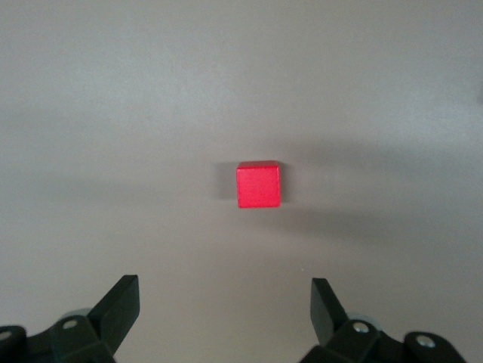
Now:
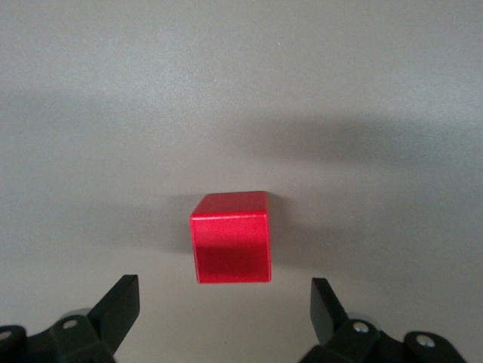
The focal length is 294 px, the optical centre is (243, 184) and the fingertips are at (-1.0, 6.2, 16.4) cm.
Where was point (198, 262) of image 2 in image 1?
[239, 195]
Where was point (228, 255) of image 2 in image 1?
[256, 190]
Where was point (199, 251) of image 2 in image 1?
[240, 187]
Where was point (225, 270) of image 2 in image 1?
[254, 199]
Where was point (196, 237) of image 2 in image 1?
[239, 179]
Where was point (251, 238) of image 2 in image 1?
[270, 180]
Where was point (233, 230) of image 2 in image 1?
[260, 175]
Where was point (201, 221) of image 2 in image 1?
[242, 171]
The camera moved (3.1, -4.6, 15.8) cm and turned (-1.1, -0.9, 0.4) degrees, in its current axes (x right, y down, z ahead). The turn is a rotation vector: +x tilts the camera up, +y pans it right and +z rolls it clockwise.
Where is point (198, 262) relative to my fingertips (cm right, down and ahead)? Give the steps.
Match in image 1: (239, 195)
Lens distortion: small
Without the rotation = (239, 195) rotated by (1.1, 0.9, -0.4) degrees = (244, 189)
Shift in y = 189 - 262 = -73 px
Pixels from centre = 189 - 184 = 5 px
Depth = (focal length * move down - pixels from centre * move ahead) / shift = (294 * (-4.6) - 5 * 15.8) / (-73) = (-1352.4 - 79) / (-73) = -1431.4 / (-73) = 19.6 cm
Right of the camera = (x - centre x) * depth / focal length = (198 - 243) * 19.6 / 294 = -3.0 cm
Down from the camera = (y - centre y) * depth / focal length = (262 - 184) * 19.6 / 294 = 5.2 cm
Offset = (right, down, depth) - fingertips = (-3.0, 5.2, 19.6) - (-1.0, 6.2, 16.4) = (-2.0, -1.0, 3.2) cm
Would closing now pinch that exact spot? no
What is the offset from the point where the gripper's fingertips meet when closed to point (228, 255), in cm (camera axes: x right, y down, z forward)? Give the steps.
Match in image 1: (256, 190)
Lens distortion: small
Without the rotation = (256, 190) rotated by (1.1, 0.9, -0.4) degrees = (261, 184)
Shift in y = 184 - 255 = -71 px
Pixels from centre = 184 - 184 = 0 px
Depth = (focal length * move down - pixels from centre * move ahead) / shift = (294 * (-4.6) - 0 * 15.8) / (-71) = (-1352.4 - 0) / (-71) = -1352.4 / (-71) = 19.0 cm
Right of the camera = (x - centre x) * depth / focal length = (228 - 243) * 19.0 / 294 = -1.0 cm
Down from the camera = (y - centre y) * depth / focal length = (255 - 184) * 19.0 / 294 = 4.6 cm
Offset = (right, down, depth) - fingertips = (-1.0, 4.6, 19.0) - (-1.0, 6.2, 16.4) = (0.0, -1.6, 2.6) cm
Would closing now pinch that exact spot? no
